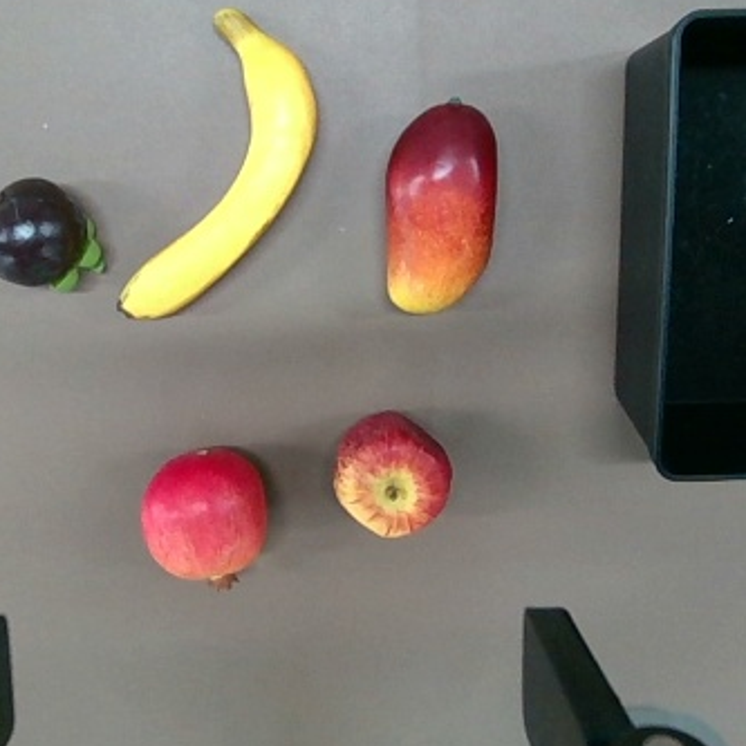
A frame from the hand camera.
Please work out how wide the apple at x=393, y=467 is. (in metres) 0.070 m, roughly.
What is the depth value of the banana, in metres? Roughly 0.503 m.
